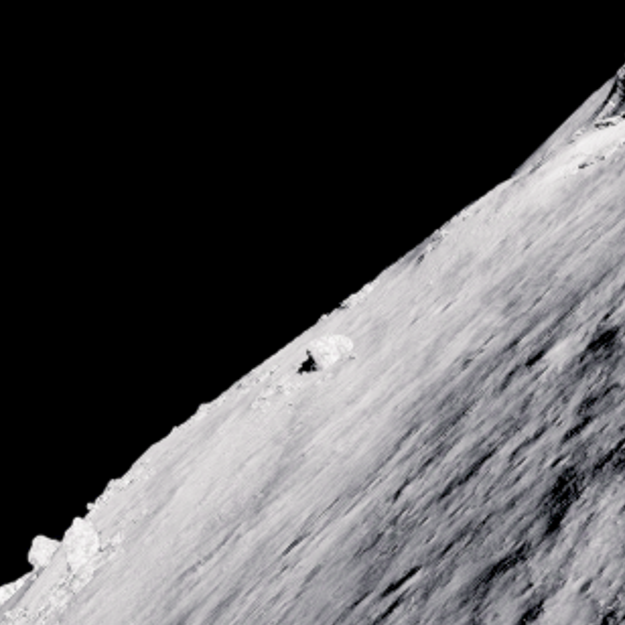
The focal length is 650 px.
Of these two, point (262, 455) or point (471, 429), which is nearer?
point (471, 429)

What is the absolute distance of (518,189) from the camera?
179ft

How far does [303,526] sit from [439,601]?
42.8 feet

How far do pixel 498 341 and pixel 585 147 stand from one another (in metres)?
31.2

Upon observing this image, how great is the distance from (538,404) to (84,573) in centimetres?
3581

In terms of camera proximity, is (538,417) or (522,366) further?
(522,366)

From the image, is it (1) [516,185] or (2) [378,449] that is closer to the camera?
(2) [378,449]

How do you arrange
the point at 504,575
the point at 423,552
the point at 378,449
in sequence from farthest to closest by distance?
the point at 378,449 → the point at 423,552 → the point at 504,575

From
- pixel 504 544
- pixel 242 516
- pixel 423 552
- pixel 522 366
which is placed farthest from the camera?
pixel 242 516

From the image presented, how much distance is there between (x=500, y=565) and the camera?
11637 millimetres

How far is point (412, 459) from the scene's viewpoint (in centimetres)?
2182

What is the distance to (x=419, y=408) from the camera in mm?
27443

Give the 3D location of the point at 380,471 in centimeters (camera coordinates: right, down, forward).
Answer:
(221, 571, 2339)

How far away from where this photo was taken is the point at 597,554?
998 cm

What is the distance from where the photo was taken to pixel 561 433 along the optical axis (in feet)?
49.5

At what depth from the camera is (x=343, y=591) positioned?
1572cm

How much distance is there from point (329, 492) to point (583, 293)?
11.6 meters

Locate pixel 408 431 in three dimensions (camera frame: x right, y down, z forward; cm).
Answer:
(343, 464, 2556)

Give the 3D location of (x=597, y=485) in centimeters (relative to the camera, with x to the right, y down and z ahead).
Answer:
(461, 298, 1185)

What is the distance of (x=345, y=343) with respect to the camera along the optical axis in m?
48.7

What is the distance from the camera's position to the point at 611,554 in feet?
32.0

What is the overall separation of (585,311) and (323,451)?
14.8 metres

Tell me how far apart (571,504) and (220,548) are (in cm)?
2224
